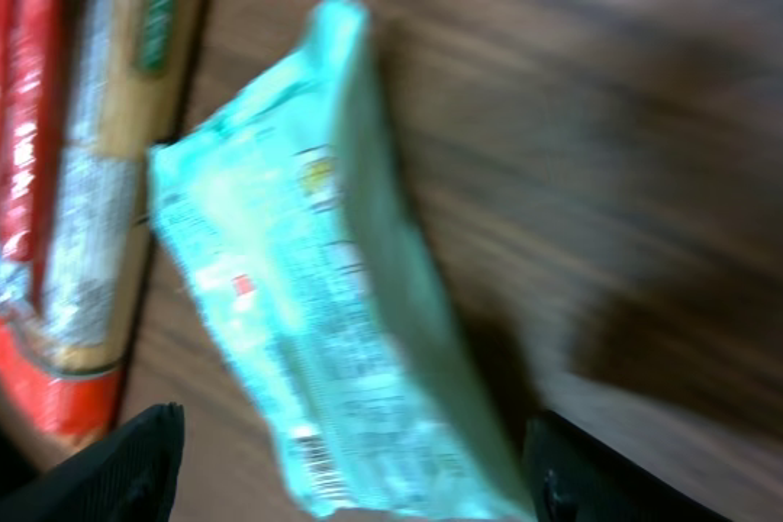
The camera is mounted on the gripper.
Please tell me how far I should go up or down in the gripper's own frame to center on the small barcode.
Approximately 3.8 centimeters down.
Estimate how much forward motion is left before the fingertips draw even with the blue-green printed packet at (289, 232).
2.7 centimeters more.
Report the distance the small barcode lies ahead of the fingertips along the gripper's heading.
2.0 centimeters more.
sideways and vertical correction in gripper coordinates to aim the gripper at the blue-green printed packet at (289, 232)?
Move the gripper 1.5 centimeters left and 3.3 centimeters up.
